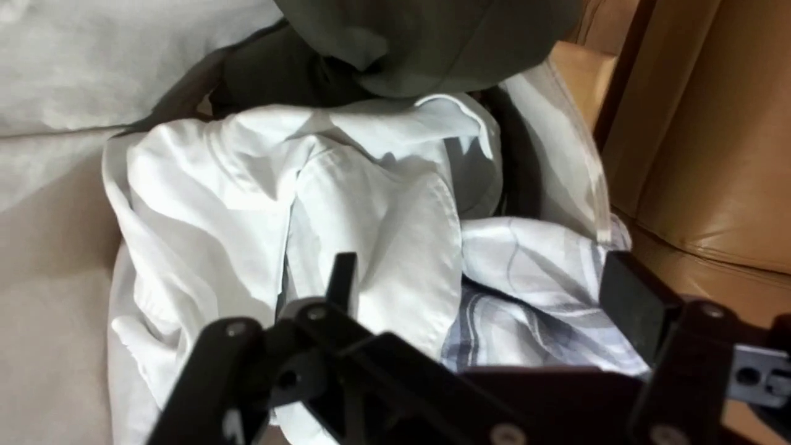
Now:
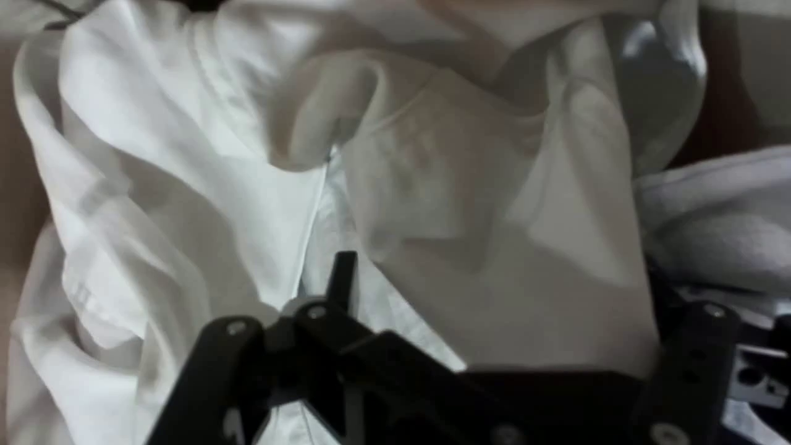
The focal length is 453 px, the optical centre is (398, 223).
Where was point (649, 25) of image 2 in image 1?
[475, 137]
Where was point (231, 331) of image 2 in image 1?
on the gripper
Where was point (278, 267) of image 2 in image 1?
[267, 272]
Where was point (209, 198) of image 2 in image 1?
[219, 238]
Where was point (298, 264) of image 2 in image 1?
[277, 274]
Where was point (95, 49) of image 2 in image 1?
[149, 158]
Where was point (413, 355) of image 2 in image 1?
on the gripper
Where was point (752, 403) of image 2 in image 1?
on the gripper
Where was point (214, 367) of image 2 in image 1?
on the gripper
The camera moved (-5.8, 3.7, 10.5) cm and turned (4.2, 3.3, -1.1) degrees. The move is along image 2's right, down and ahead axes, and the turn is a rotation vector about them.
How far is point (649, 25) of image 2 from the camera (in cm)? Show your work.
In image 1: (475, 137)
Lens distortion: small
Without the rotation = (475, 137) rotated by (-4.2, -3.3, 1.1) degrees = (449, 173)
Shift in x = 449 - 649 = -200 px
Pixels from centre = 449 - 398 = 51 px
Depth = (focal length × move right - pixels from centre × move ahead) / shift = (453 × (-5.8) - 51 × 10.5) / (-200) = (-2627.4 - 535.5) / (-200) = -3162.9 / (-200) = 15.8 cm
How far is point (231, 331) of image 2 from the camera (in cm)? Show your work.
In image 1: it moves with the camera, so can't triangulate
Estimated depth ≈ 10.5 cm
